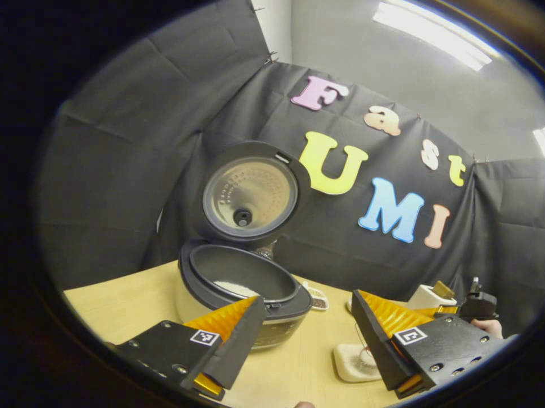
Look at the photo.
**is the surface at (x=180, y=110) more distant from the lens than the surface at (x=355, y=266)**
no

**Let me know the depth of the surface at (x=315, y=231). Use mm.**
~873 millimetres

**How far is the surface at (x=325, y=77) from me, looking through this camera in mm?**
~1000 millimetres

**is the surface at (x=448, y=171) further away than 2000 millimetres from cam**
no

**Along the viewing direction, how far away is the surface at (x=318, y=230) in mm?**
~872 millimetres

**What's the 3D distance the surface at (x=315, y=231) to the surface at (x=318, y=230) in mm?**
~19 millimetres

